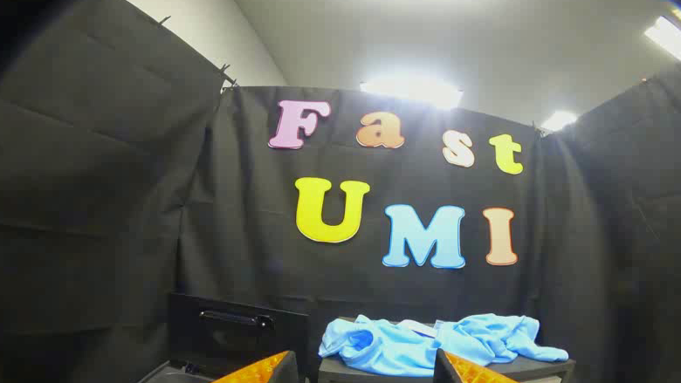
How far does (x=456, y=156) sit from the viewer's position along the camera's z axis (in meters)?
1.337

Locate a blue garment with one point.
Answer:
(432,343)

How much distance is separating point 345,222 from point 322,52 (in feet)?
7.266

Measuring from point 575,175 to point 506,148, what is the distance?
0.416m

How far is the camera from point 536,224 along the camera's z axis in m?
1.154

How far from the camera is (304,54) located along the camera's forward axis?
8.456 ft

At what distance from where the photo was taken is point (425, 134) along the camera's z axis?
138.7 centimetres

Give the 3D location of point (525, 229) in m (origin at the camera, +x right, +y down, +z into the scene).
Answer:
(0.879, 0.176, 1.156)

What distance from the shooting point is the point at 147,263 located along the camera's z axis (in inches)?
34.35

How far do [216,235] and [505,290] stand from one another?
4.257 ft

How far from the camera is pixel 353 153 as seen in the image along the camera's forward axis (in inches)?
53.65

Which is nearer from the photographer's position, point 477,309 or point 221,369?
point 221,369

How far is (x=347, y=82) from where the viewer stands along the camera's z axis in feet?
9.732

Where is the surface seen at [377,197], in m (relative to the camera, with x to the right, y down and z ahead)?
(0.165, 0.030, 1.279)

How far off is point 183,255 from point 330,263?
628mm

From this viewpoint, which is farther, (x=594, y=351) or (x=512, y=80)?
(x=512, y=80)

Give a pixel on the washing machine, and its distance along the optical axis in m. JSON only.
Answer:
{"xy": [175, 380], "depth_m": 0.438}

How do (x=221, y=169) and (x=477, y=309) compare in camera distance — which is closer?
(x=477, y=309)

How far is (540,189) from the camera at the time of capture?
1228 mm
